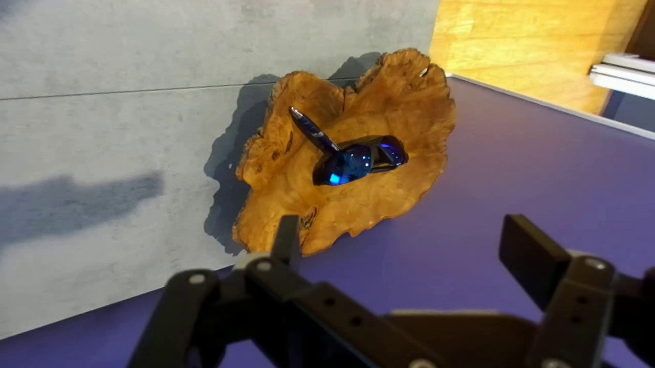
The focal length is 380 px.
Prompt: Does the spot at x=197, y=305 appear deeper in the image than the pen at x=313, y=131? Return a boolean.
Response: false

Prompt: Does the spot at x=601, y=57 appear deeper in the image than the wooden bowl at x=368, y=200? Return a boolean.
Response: true

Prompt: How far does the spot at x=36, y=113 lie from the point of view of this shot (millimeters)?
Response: About 287 mm from the camera.

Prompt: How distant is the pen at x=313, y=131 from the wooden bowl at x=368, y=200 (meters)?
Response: Estimated: 0.154 m.

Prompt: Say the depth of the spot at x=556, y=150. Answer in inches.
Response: Roughly 34.2 in from the viewpoint.

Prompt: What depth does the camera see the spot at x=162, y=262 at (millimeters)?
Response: 409 mm from the camera.

